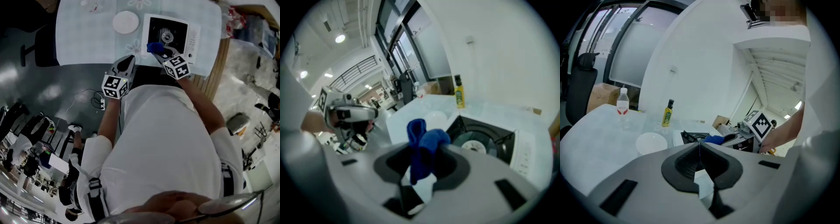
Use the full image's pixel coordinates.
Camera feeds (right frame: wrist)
camera to the stove at column 693, row 136 distance pls
Use centimetres. 33.9
Need depth of the yellow bottle at column 667, row 113 from the camera. Use centimetres. 42.2
depth check: the point at column 644, row 150 beyond the point at column 651, row 113? (yes/no) no
